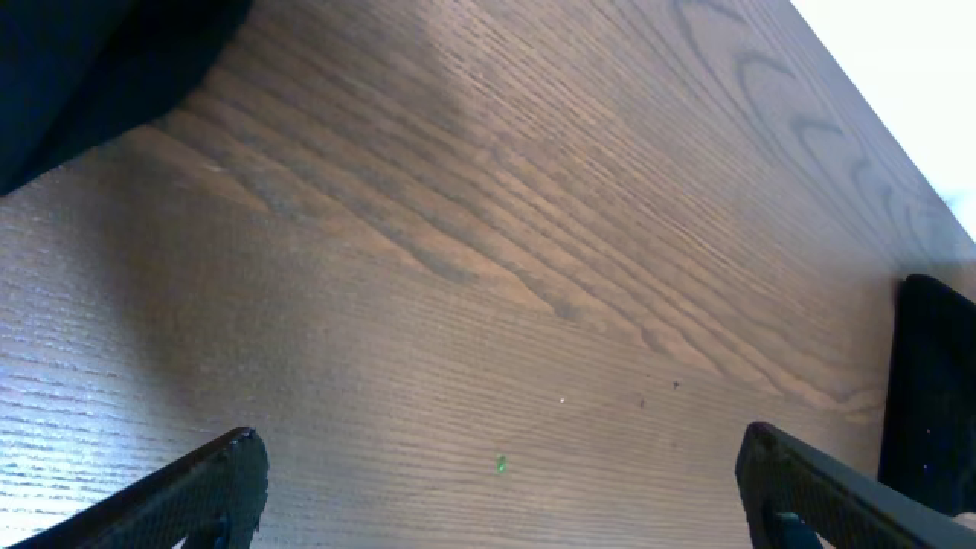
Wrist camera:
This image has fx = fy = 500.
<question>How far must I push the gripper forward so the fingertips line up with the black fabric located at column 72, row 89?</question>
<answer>6.6 cm</answer>
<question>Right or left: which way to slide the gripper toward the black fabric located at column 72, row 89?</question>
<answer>left</answer>
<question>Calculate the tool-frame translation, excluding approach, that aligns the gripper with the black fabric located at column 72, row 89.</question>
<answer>11.0 cm left, 5.9 cm up</answer>
